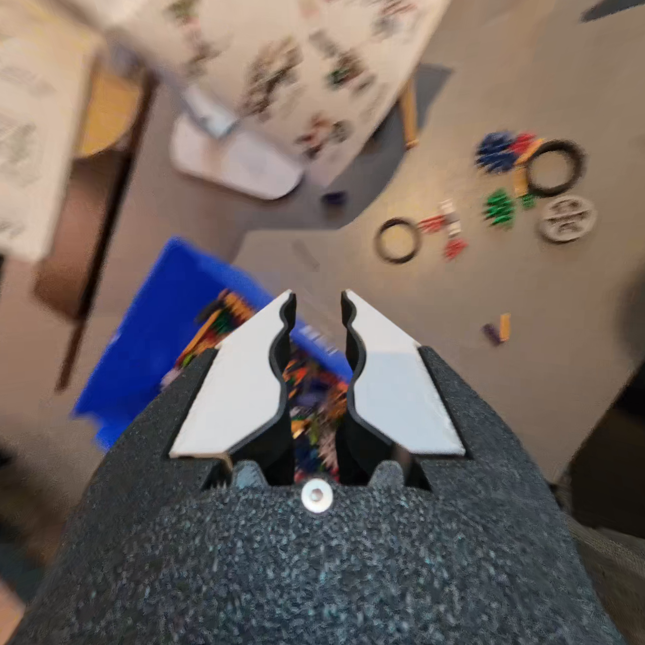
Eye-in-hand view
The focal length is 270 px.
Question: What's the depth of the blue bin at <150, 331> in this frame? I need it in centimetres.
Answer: 27.3 cm

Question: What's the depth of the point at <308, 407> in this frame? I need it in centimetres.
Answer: 30.8 cm

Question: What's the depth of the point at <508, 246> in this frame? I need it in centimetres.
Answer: 25.4 cm

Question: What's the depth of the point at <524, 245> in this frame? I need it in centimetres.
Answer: 25.1 cm

